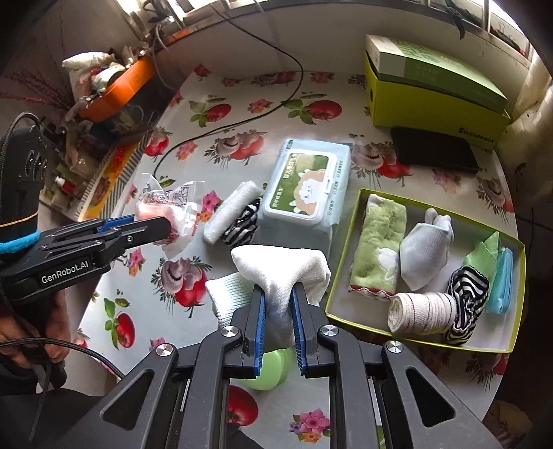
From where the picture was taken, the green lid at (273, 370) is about 16.9 centimetres away.
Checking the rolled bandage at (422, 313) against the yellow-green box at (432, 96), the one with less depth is the rolled bandage.
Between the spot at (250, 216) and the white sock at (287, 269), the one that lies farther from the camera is the spot at (250, 216).
